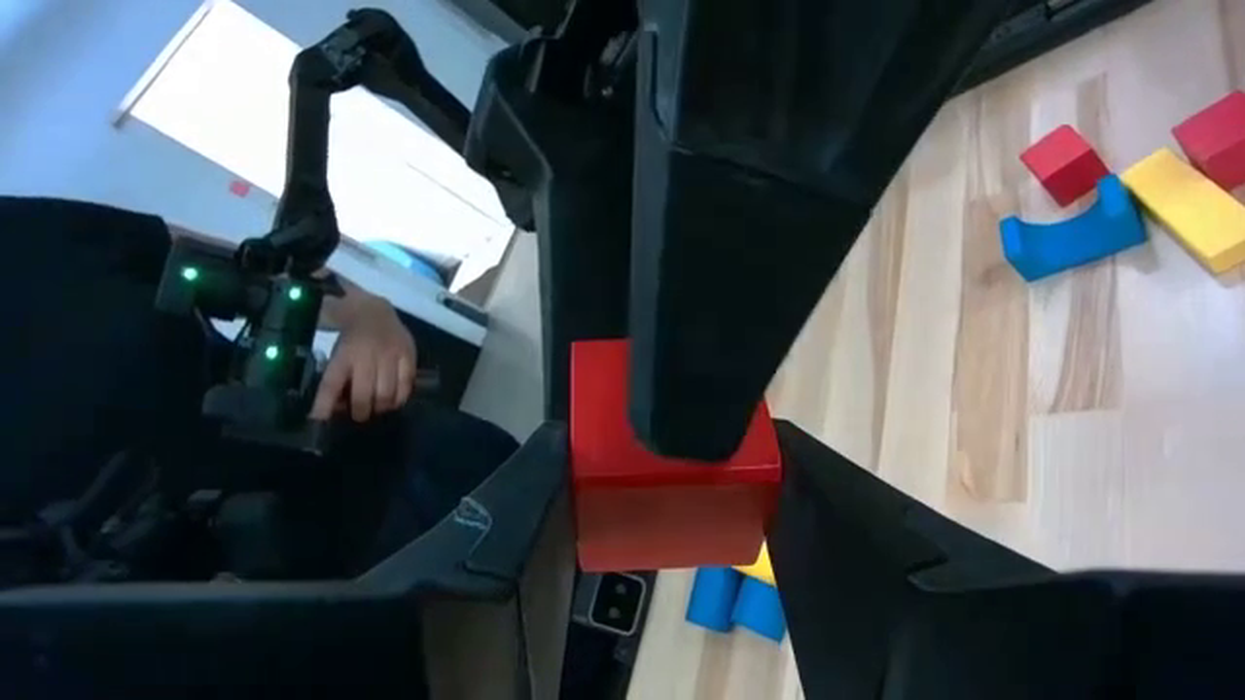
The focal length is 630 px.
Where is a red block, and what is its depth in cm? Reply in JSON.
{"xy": [1061, 158], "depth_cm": 36.3}
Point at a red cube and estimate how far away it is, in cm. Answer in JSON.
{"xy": [1209, 135], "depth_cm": 30.7}
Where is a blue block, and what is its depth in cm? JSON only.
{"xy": [1047, 249], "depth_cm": 35.9}
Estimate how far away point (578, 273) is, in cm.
12.3
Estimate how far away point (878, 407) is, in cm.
42.1
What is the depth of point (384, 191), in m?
3.70
